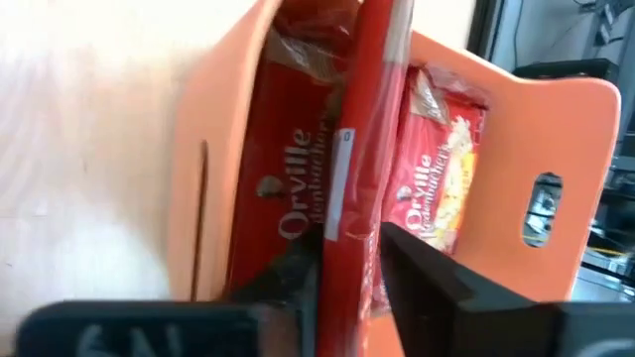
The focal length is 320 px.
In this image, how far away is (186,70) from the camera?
0.158 metres

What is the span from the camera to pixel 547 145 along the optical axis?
0.782 ft

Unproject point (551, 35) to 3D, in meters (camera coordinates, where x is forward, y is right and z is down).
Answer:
(2.225, 1.612, -1.016)

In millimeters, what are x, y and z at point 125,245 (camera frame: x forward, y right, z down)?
(157, -95, 32)

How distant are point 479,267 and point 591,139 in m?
0.125

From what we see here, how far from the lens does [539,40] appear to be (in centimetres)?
215.8

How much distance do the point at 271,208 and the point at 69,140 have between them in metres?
0.091

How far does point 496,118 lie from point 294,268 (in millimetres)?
234

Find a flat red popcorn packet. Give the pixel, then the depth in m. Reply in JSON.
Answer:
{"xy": [362, 110], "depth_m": 0.086}

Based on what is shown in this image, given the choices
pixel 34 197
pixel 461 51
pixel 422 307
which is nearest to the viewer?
pixel 422 307

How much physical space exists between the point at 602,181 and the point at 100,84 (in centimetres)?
31.2

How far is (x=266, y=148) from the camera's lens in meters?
0.131

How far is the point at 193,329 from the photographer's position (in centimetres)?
3.6

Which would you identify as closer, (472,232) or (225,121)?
(225,121)

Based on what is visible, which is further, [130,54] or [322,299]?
[130,54]

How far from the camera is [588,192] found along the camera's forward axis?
0.233m

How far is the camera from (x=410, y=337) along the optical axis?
0.261ft

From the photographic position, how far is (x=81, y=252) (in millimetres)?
147
